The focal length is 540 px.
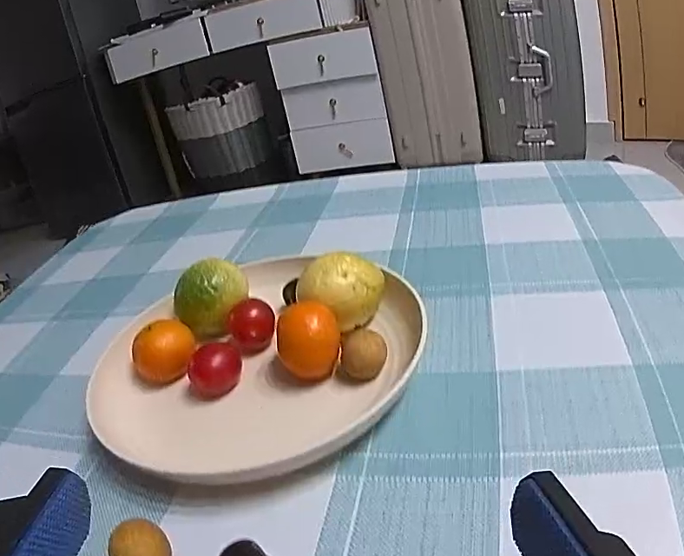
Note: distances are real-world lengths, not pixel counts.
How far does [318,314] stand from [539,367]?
0.13 metres

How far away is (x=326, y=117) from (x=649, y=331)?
174.9cm

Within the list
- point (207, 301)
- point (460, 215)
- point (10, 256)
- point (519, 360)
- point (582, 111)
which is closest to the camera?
point (519, 360)

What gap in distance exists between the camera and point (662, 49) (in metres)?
1.81

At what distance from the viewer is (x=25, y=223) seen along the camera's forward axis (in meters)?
2.46

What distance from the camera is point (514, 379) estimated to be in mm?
281

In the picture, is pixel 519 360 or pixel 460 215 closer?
pixel 519 360

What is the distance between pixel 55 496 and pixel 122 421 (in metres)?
0.21

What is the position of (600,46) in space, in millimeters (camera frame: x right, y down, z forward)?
(1089, -989, 1903)

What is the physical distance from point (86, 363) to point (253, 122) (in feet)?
5.77

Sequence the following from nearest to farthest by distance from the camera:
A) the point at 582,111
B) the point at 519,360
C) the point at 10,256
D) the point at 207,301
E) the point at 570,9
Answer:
1. the point at 519,360
2. the point at 207,301
3. the point at 570,9
4. the point at 582,111
5. the point at 10,256

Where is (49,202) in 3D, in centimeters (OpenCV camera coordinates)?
(-133.5, -37.6, 217.7)

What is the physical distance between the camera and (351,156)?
1978 millimetres

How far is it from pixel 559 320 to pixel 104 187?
207.5cm

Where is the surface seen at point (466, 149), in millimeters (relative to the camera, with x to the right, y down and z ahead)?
(459, -474, 1888)

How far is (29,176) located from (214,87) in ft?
3.19

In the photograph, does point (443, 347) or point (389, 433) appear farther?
point (443, 347)

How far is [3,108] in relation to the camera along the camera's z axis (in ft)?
6.36

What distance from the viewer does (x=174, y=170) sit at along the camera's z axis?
218.6 cm

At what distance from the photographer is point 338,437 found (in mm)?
227

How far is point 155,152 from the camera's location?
2127 millimetres

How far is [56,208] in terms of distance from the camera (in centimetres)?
217.8
